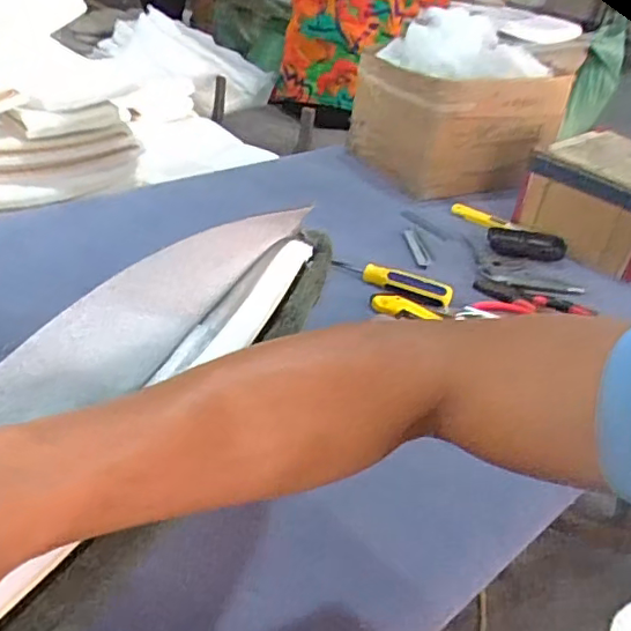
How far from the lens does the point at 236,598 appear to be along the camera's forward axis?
45.5 centimetres

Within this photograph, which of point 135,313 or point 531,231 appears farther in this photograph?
point 531,231

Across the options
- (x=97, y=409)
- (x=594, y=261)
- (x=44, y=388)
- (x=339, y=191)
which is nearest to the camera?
(x=97, y=409)

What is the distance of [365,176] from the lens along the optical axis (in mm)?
1104

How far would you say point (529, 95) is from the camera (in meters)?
1.02

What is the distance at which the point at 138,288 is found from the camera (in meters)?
0.35

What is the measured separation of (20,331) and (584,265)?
732 mm

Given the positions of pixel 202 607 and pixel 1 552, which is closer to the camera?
pixel 1 552

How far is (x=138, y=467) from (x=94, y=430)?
2.6cm

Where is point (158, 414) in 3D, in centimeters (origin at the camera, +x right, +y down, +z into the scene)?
(-7.0, 4.4, 29.3)

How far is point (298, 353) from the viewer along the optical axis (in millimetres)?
328

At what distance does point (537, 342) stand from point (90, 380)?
231 mm

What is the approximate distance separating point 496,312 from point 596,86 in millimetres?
2144

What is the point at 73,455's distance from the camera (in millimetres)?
264

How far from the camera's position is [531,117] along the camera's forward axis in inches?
40.90

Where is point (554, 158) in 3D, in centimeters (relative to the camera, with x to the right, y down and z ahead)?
(32.9, -21.6, 90.0)

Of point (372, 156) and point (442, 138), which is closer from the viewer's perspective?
point (442, 138)

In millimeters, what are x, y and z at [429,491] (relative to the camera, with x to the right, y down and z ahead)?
(94, 146, 541)

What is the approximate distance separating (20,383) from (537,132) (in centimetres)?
96.2

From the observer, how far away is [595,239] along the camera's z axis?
91.3cm

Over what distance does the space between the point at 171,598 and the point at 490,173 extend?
85.6cm

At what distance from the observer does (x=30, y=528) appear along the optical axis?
246 millimetres

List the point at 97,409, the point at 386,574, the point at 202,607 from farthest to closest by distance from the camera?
the point at 386,574
the point at 202,607
the point at 97,409
